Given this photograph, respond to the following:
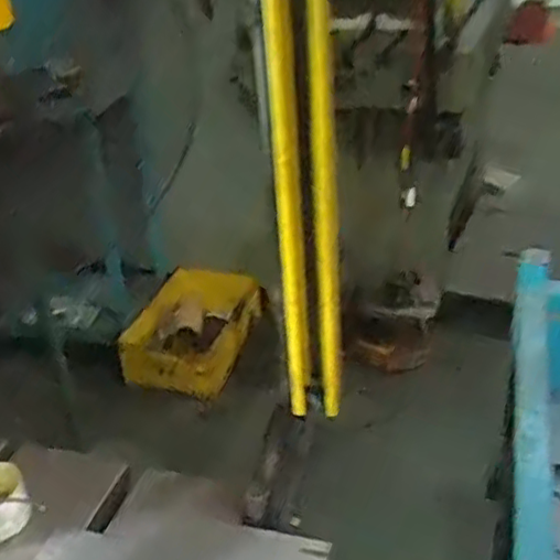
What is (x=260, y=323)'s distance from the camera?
2.460 metres

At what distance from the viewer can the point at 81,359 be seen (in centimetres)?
211.7

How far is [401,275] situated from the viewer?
2.413 m

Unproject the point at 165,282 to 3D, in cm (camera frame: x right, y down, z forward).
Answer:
(-37.8, 0.9, 240.6)

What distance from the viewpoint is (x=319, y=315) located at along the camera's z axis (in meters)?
0.752

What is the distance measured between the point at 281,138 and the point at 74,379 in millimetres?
1698

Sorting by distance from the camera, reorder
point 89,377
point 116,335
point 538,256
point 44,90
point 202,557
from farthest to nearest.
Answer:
point 116,335
point 89,377
point 44,90
point 538,256
point 202,557

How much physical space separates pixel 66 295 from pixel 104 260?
17.4 cm

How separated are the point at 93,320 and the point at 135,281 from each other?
8.87 inches

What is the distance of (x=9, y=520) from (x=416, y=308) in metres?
1.947

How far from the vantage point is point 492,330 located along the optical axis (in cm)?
221.1

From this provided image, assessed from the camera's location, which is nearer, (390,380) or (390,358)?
(390,380)

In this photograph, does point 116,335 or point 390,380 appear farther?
point 116,335

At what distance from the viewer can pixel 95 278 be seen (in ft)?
7.944

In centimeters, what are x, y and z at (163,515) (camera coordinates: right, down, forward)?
(-11.9, 24.0, 74.0)

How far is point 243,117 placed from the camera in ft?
5.453

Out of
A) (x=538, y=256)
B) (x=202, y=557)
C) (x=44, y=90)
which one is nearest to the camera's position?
(x=202, y=557)

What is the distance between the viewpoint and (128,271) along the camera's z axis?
2.407 metres

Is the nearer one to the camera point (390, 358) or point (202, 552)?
point (202, 552)

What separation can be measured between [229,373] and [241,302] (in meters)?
0.267

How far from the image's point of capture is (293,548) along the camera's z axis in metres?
0.709

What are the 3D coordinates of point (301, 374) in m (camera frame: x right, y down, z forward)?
(0.023, 0.101, 0.780)

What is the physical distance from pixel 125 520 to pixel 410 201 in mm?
1463
